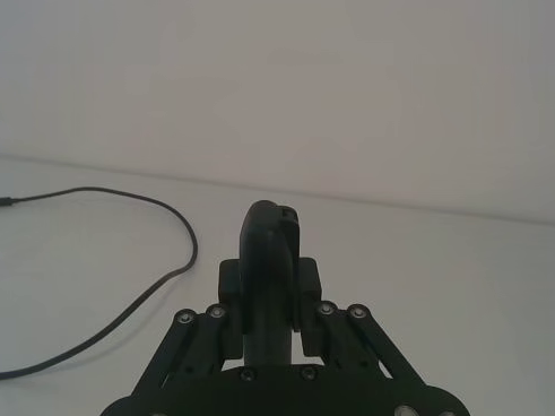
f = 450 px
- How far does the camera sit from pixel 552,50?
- 44 centimeters
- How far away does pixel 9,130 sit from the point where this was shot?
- 61 centimeters
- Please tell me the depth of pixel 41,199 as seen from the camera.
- 54 centimeters
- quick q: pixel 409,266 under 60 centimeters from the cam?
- yes
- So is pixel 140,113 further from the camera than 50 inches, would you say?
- no
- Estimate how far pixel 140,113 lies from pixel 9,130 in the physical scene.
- 22 centimeters
